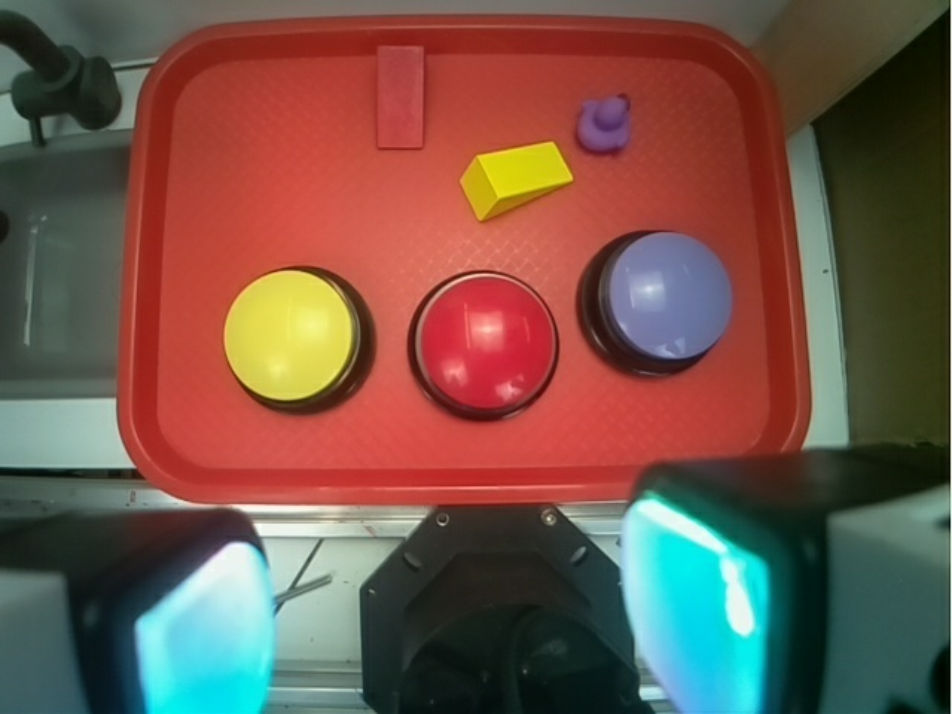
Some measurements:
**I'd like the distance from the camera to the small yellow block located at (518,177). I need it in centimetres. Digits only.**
28.4

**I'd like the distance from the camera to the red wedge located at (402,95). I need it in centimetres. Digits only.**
29.9

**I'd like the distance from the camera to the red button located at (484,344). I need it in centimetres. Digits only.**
26.1

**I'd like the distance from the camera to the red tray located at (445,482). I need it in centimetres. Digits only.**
27.6

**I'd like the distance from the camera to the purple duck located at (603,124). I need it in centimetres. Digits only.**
28.5

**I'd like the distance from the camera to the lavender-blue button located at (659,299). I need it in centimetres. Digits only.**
26.4

